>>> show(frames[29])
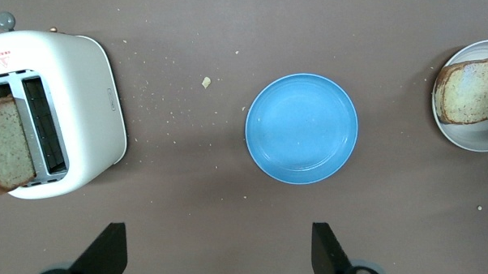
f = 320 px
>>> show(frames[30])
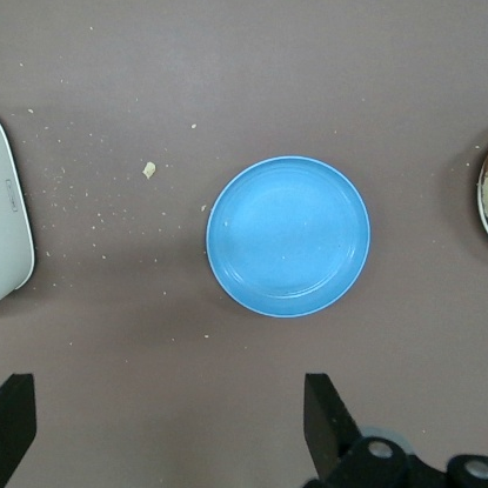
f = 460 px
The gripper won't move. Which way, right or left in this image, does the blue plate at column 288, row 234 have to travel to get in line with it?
left
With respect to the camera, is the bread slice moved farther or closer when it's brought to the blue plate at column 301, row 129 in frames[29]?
farther
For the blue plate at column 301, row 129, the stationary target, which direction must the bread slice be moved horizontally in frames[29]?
right
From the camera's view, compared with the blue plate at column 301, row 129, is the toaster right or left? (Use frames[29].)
left
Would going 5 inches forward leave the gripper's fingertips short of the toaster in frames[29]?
yes
